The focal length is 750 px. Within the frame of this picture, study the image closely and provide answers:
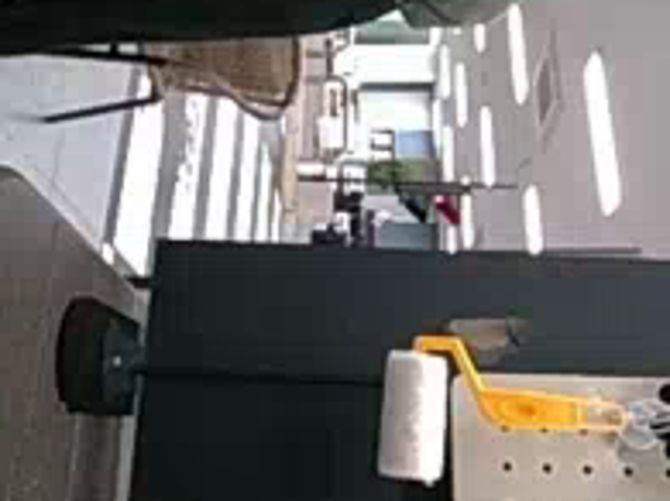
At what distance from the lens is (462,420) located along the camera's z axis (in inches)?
23.61

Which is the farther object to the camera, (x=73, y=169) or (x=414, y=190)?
(x=414, y=190)

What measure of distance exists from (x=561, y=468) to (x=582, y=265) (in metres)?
0.167

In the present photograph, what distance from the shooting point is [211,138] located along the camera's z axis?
361.8cm

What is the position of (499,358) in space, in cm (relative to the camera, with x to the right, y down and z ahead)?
(12.9, 8.5, 61.0)

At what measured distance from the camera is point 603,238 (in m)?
4.026

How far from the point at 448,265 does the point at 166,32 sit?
3.473ft

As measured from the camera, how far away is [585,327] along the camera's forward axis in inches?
24.59

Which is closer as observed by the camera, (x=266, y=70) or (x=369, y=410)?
(x=369, y=410)

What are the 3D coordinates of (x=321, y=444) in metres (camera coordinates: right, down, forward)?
(-0.012, 0.148, 0.582)

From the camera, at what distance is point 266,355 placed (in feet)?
1.961

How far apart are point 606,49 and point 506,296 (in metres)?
3.913

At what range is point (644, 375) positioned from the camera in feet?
1.993

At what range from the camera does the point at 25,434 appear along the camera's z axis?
41.4cm

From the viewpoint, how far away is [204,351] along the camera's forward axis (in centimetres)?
59.5

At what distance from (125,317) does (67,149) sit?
168.5 cm

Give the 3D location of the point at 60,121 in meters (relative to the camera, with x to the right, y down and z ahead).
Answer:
(-0.779, -0.364, 2.026)

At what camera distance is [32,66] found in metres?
1.879

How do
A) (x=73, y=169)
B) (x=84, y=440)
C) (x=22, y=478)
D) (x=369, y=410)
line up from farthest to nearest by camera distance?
(x=73, y=169) → (x=369, y=410) → (x=84, y=440) → (x=22, y=478)

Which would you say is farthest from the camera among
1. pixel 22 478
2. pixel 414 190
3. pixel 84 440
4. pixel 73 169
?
pixel 414 190

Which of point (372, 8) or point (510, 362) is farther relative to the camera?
point (372, 8)

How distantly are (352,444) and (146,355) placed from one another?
0.573 ft

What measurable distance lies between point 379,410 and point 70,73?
72.02 inches
